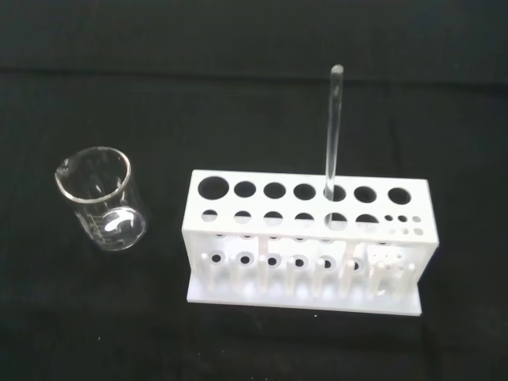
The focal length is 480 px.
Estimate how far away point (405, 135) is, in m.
0.625
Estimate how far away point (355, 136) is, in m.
0.625
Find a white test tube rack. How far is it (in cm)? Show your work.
Pixel: (309, 238)
Endpoints: (184, 237), (437, 248)
Size in pixels = sqrt((437 - 184)^2 + (248 - 237)^2) = 253 px
True size: about 22.7 cm
Depth = focal length * true size / size in pixels = 480 * 22.7 / 253 = 43.1 cm
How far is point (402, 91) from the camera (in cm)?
67.5
